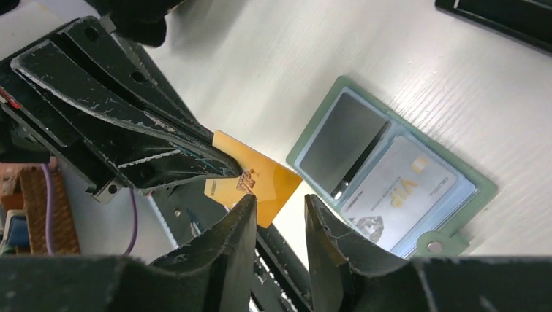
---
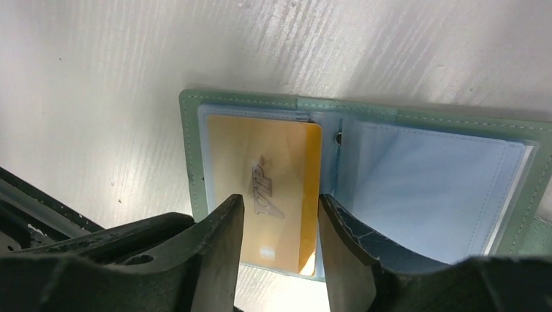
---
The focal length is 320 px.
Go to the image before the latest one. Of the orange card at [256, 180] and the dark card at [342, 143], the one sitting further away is the dark card.
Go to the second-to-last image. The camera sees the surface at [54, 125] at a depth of 0.177 m.
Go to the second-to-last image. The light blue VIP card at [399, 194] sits 0.251 m from the camera.
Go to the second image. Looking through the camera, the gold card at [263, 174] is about 0.147 m away.
